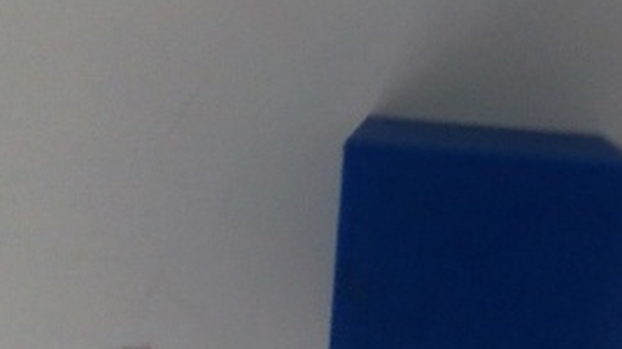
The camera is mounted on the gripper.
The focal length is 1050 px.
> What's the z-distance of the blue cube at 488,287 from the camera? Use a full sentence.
The blue cube at 488,287 is at a depth of 17 cm.
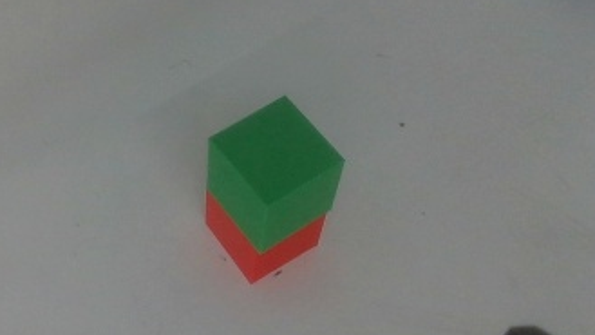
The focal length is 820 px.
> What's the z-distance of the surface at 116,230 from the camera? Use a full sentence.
The surface at 116,230 is at a depth of 49 cm.
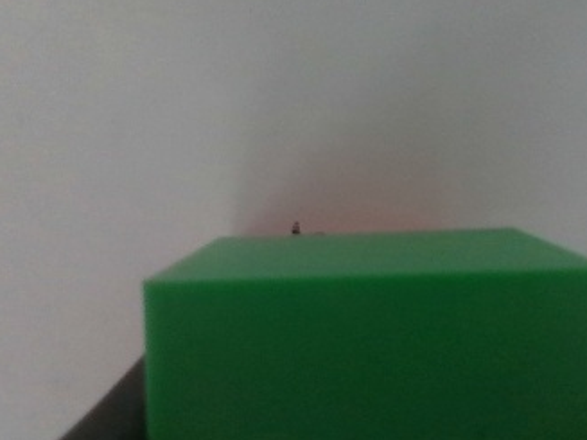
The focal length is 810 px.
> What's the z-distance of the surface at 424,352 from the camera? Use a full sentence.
The surface at 424,352 is at a depth of 9 cm.
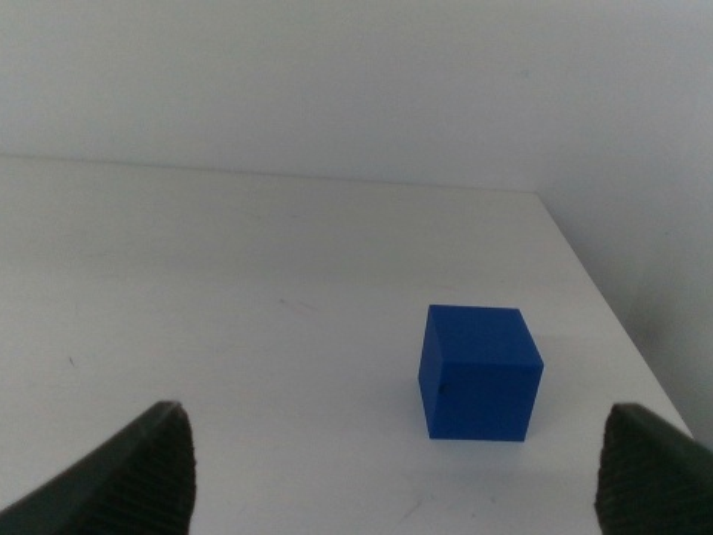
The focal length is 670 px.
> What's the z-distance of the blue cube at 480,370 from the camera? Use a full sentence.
The blue cube at 480,370 is at a depth of 32 cm.
